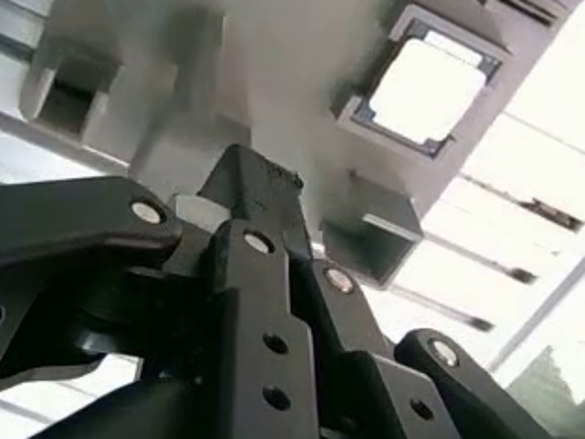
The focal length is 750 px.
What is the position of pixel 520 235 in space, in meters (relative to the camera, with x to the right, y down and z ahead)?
(0.123, 0.009, 0.425)

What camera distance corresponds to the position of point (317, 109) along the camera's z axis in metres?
0.368

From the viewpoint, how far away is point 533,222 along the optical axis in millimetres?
421

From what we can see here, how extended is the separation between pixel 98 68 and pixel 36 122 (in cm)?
4.2

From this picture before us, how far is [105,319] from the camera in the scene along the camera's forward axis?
4.29 inches

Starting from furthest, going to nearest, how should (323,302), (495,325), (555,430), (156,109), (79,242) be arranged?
1. (555,430)
2. (495,325)
3. (156,109)
4. (323,302)
5. (79,242)

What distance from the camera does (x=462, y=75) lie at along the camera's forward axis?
35.0cm

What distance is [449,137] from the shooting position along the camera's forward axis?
36.9 cm

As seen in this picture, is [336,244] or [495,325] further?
[495,325]

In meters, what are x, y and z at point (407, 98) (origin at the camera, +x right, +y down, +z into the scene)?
(0.052, -0.056, 0.354)

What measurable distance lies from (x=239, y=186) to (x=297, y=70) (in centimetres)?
21.7

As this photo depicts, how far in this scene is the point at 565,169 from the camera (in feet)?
1.326

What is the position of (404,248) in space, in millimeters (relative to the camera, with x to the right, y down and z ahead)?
(54, 14, 374)

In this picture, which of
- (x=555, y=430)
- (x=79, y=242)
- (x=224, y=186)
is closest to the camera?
(x=79, y=242)

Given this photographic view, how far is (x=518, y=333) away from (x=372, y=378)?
383 millimetres

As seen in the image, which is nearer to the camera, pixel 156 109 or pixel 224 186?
pixel 224 186

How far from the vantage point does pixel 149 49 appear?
13.66 inches

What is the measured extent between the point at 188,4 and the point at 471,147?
0.518ft

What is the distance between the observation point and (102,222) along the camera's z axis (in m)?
0.105

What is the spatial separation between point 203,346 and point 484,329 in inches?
15.15

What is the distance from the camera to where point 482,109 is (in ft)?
1.229

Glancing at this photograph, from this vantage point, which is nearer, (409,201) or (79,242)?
(79,242)
